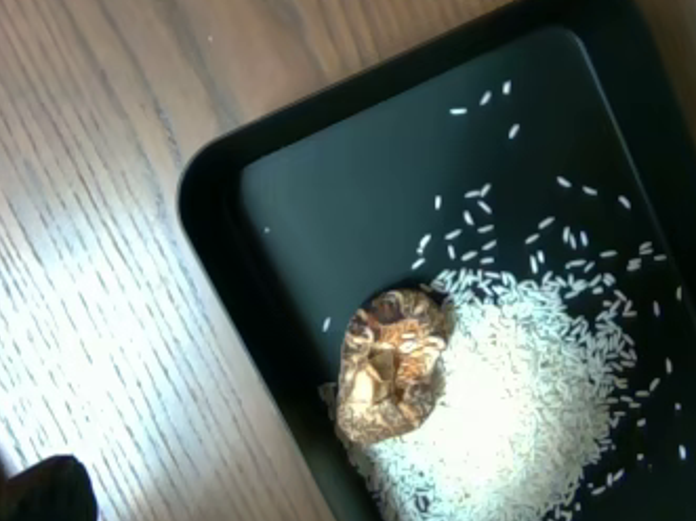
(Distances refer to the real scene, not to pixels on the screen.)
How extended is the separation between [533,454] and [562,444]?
1.4cm

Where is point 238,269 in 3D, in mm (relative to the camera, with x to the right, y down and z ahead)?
(-44, 4, 288)

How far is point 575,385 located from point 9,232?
0.248 meters

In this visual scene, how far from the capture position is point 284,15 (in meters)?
0.280

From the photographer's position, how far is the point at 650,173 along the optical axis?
11.05 inches

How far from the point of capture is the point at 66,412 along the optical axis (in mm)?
302

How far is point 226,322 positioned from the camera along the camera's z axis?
29.7cm

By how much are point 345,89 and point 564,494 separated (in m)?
0.204

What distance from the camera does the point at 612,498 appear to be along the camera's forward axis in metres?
0.306

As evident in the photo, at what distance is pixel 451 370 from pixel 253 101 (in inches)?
5.57

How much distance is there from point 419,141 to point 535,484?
0.162 metres

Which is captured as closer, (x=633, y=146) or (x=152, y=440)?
(x=633, y=146)

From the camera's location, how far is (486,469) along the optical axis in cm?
30.3

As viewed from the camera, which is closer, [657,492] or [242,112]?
[242,112]

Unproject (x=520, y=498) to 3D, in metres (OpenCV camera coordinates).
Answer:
(0.079, 0.108, 0.305)

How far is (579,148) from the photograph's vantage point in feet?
0.935

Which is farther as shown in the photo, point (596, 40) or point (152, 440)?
point (152, 440)

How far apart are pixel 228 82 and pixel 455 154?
0.321 ft

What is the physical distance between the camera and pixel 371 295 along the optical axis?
0.959 ft

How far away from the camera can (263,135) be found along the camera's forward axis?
10.42 inches

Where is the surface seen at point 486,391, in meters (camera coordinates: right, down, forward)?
(0.062, 0.058, 0.298)
